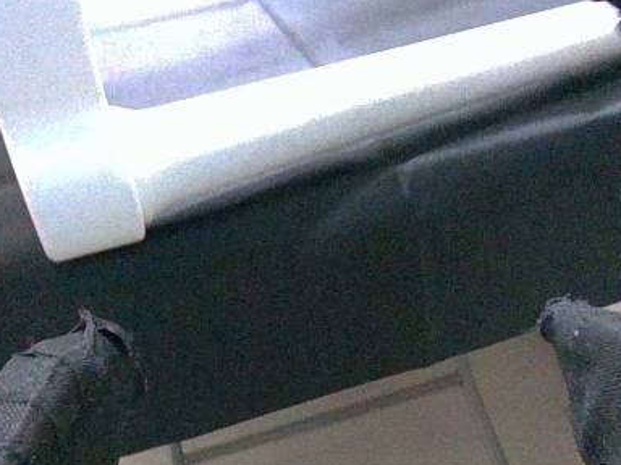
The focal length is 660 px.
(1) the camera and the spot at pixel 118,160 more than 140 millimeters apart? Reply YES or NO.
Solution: YES
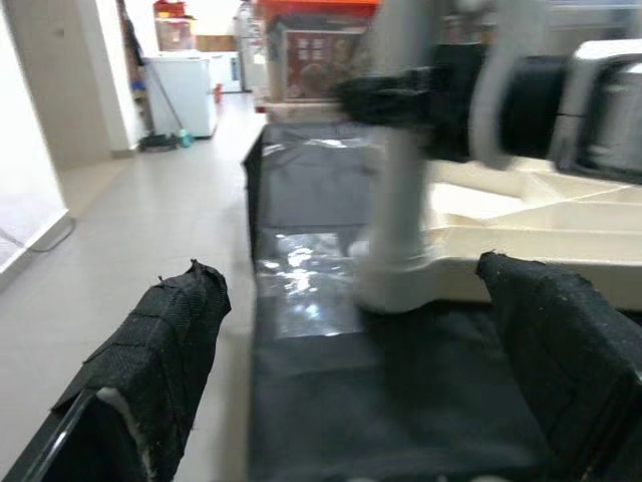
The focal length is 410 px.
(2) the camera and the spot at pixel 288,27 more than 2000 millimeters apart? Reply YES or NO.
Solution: NO
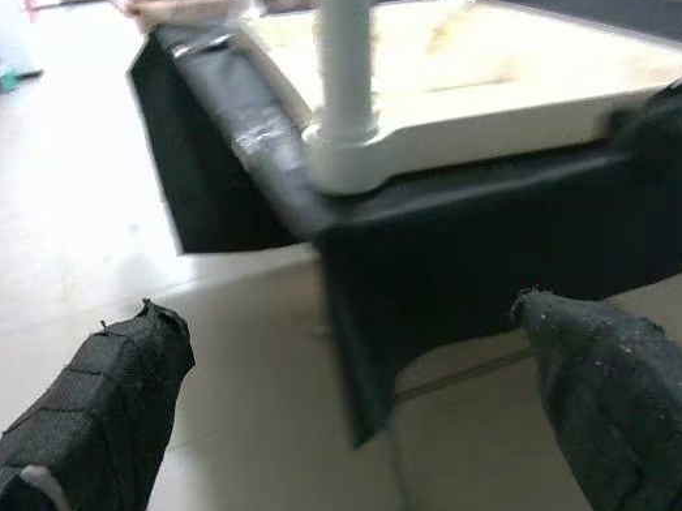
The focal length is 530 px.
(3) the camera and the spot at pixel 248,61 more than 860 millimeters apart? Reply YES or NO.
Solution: NO
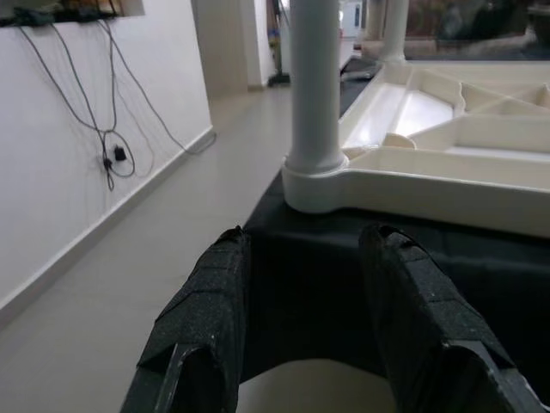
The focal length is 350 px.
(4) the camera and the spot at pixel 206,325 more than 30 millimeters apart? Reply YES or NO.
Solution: YES
